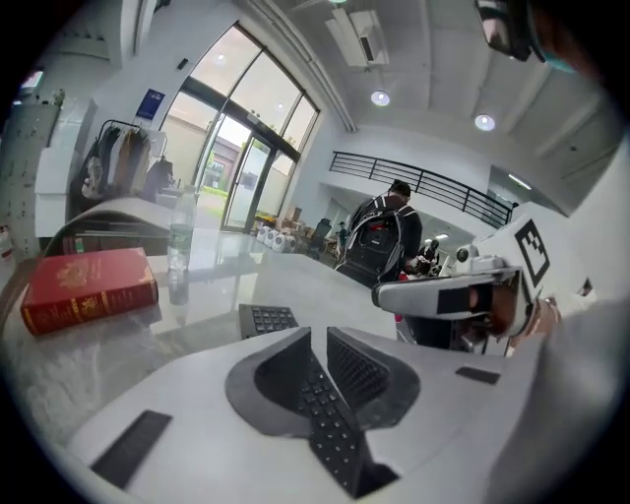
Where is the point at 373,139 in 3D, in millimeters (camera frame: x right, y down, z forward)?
(1962, -4029, 4270)

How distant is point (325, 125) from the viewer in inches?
154.88

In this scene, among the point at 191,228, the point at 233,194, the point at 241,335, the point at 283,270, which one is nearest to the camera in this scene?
the point at 241,335

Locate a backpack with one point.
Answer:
(385, 236)

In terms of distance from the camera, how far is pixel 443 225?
3.529 metres

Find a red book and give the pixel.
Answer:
(89,288)

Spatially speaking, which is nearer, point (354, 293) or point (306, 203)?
point (354, 293)

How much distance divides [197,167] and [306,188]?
312.9 centimetres

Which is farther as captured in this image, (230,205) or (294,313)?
(230,205)

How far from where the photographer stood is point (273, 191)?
3976 millimetres

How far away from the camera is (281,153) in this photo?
142.49 inches

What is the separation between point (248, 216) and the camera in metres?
3.584

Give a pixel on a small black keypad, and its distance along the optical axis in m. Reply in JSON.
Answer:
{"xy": [268, 318], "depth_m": 0.283}

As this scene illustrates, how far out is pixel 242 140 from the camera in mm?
2629

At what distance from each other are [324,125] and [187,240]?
17.997ft

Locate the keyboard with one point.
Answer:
(333,437)

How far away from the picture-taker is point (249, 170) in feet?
10.258

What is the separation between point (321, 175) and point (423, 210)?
3.444 metres

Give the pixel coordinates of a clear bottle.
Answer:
[179, 250]

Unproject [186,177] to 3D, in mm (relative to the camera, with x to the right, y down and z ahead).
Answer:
(-2399, -1404, 2025)

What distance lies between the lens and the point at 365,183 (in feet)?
14.106

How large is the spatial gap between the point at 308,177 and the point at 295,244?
232.6 centimetres
